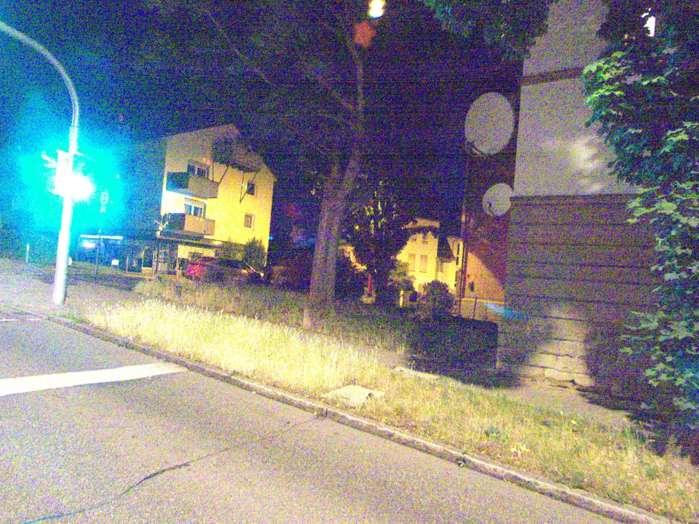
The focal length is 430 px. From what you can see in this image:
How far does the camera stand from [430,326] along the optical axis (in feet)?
42.0

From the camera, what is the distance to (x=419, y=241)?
41.9 metres

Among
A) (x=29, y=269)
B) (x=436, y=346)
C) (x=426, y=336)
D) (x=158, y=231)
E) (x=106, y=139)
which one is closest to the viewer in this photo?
(x=436, y=346)

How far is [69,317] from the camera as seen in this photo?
780 centimetres

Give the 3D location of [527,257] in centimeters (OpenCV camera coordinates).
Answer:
(296, -7, 714)

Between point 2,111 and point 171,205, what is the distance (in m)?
9.93

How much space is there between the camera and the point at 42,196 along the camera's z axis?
3846 centimetres

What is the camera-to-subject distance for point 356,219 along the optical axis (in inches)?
832

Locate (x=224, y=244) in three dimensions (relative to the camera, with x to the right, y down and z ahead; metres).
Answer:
(-9.94, -1.35, 34.48)

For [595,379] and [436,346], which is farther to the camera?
[436,346]

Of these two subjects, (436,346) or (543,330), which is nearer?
(543,330)

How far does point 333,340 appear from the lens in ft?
28.9

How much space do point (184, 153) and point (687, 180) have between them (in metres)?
31.3

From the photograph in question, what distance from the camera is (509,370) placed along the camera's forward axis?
23.3ft

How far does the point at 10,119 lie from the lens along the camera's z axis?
23408 mm

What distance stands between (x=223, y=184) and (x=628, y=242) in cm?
3127

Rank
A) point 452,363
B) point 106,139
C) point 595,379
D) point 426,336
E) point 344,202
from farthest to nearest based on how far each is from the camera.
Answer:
point 106,139 → point 344,202 → point 426,336 → point 452,363 → point 595,379

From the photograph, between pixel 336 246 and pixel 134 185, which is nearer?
pixel 336 246

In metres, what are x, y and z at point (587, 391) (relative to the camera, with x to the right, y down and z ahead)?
(3.67, 1.93, 6.56)

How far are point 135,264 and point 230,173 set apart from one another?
976cm

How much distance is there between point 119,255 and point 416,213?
2218cm

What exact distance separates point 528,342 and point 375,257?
49.6ft

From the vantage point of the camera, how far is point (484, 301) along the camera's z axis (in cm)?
2070
